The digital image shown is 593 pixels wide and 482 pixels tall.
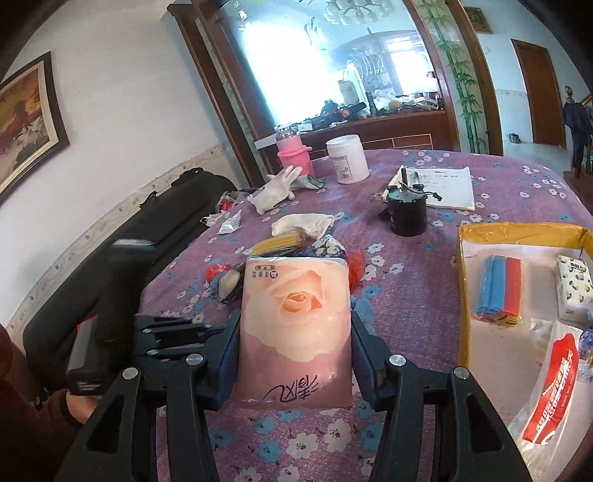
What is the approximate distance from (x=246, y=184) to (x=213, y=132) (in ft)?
1.876

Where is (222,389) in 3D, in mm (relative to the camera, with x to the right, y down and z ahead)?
(-26, 50, 72)

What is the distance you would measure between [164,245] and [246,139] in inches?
41.47

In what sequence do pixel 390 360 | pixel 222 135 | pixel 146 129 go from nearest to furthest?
pixel 390 360 < pixel 146 129 < pixel 222 135

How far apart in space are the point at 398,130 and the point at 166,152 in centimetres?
155.6

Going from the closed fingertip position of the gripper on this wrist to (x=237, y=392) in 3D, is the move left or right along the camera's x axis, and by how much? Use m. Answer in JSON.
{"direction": "left", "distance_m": 0.026}

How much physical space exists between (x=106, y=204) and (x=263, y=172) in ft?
4.100

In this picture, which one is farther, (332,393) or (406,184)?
(406,184)

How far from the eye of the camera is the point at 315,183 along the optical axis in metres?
0.553

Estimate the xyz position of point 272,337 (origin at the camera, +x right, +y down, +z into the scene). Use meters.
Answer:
(-0.009, 0.037, 0.098)

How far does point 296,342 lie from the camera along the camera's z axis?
0.097 metres

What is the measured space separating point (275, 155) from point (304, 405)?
156.7cm

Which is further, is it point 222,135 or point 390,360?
point 222,135

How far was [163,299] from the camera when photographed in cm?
39.2

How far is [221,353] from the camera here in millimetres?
83

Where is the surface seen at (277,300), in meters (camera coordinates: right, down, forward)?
(-0.007, 0.021, 0.107)

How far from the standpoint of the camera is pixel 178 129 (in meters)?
1.427

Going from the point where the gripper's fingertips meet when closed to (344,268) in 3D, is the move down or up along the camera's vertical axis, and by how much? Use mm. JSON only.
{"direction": "up", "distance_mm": 30}

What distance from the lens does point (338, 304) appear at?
0.109m

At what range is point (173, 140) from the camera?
55.66 inches

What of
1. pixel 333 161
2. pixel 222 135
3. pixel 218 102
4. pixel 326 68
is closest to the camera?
pixel 333 161

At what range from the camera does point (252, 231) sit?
0.489 metres

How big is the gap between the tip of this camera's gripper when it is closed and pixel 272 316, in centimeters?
2.9

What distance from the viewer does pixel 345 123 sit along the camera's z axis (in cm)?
104.6

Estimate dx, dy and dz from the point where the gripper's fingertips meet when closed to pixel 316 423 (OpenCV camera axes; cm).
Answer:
(1.8, 9.7, 1.7)

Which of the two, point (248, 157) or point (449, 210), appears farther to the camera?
point (248, 157)

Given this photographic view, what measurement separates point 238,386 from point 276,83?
1826 millimetres
